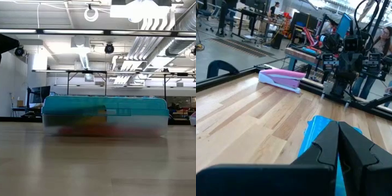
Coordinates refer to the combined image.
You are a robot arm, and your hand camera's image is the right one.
**Question:** Quick one: depth of the spot at pixel x=201, y=165? Roughly is fine. Spell it out.
**Answer:** Twenty-nine centimetres.

**Question:** Does the spot at pixel x=290, y=94 lie beyond 100 centimetres of the camera?
**Answer:** No.

**Question:** I want to know how far the spot at pixel x=218, y=49 is from the spot at pixel x=201, y=165. Roughly is fine. Spell it out.
**Answer:** Three hundred sixty-eight centimetres.

**Question:** Tell me the distance from the viewpoint to the spot at pixel x=218, y=49. Roughly is fine. Spell it out.
**Answer:** Three hundred sixty centimetres.

